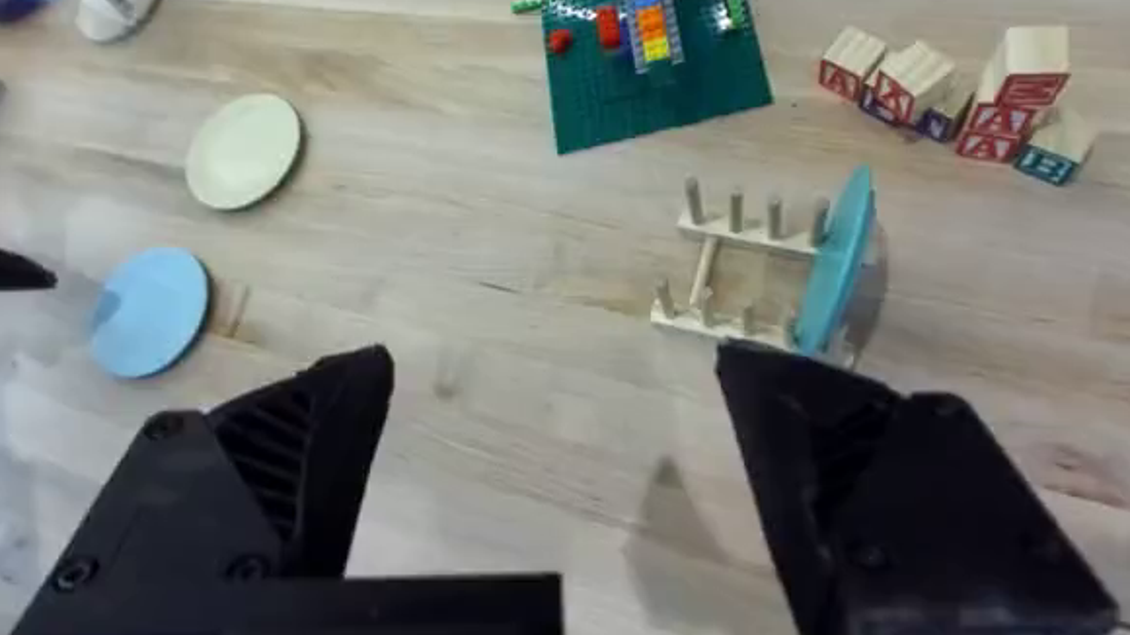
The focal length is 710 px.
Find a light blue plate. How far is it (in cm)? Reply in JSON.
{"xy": [154, 298], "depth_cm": 60.3}
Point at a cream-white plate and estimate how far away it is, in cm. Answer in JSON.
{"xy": [244, 149], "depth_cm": 63.1}
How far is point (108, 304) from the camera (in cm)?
61.5
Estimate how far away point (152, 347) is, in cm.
58.4
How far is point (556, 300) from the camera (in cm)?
50.4
